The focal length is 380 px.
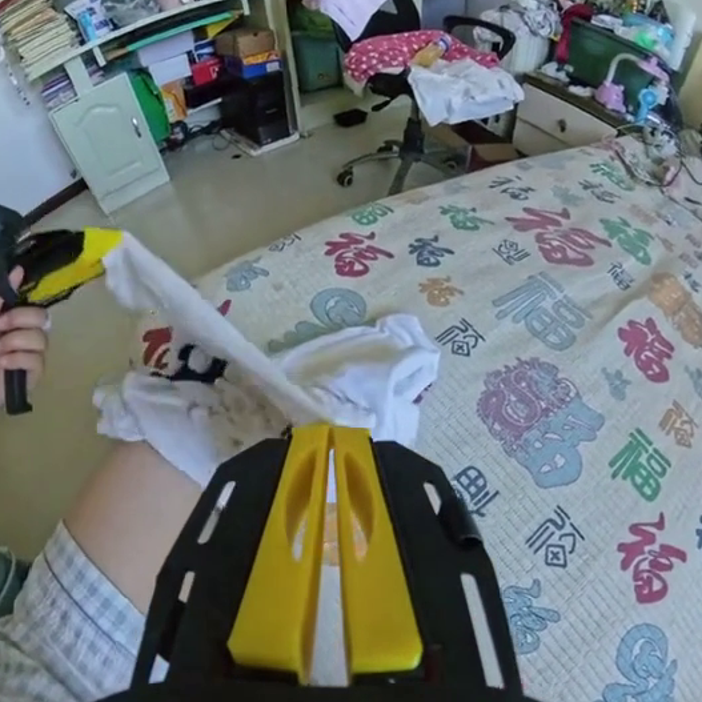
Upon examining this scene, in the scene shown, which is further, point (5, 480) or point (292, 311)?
point (5, 480)

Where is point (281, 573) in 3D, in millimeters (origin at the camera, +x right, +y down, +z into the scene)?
(-14, 43, 64)

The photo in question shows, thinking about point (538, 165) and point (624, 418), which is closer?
point (624, 418)

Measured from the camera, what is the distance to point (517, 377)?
0.540 metres

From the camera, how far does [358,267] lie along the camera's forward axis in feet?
2.242

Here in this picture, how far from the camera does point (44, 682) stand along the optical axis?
0.174m

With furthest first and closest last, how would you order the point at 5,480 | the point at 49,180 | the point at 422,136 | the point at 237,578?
the point at 49,180 → the point at 422,136 → the point at 5,480 → the point at 237,578

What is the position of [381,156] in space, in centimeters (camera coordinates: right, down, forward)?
(14.5, -90.2, 165.7)

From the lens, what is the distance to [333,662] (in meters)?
0.328

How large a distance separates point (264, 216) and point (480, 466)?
1.455m

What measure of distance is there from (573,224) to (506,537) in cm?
72.9

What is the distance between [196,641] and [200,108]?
103.21 inches

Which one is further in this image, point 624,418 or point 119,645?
point 624,418

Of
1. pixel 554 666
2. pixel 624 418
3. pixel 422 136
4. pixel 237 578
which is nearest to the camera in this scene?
pixel 237 578

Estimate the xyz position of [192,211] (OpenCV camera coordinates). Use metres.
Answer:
(-0.738, -0.698, 1.684)

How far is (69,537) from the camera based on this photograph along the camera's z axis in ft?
0.955

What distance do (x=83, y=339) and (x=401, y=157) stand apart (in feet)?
4.979

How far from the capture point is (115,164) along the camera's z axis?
5.332 feet

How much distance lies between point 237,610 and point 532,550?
46.2 centimetres

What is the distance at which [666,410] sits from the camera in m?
0.501

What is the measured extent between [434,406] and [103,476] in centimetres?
43.5

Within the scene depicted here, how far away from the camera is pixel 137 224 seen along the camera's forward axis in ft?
5.522

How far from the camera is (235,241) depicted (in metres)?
1.502
